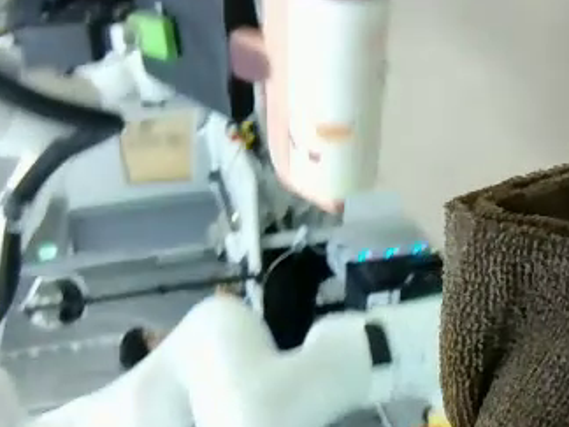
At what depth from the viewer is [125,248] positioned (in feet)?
18.687

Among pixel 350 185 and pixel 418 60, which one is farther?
pixel 418 60

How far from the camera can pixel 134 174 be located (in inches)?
117.96

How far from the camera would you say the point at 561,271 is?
0.368 ft

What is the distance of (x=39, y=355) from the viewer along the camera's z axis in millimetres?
4248

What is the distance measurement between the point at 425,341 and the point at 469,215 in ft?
1.948

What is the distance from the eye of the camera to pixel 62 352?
169.37 inches

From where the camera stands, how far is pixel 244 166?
7.372 feet

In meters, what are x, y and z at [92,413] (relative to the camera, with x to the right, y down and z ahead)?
(-0.202, 0.199, 0.618)

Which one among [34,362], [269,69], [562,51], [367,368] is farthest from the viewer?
[34,362]

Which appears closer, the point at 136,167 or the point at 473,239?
the point at 473,239

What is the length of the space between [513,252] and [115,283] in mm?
5452

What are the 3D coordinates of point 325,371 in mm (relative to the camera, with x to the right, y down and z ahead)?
(41, 163, 650)

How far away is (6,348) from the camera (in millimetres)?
4240

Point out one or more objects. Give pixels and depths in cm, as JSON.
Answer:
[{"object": "cloth", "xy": [566, 331], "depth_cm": 11.1}]

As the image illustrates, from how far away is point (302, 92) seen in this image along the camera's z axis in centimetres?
25.6

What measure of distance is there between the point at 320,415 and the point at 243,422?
0.089 metres

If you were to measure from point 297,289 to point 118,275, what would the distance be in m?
3.387
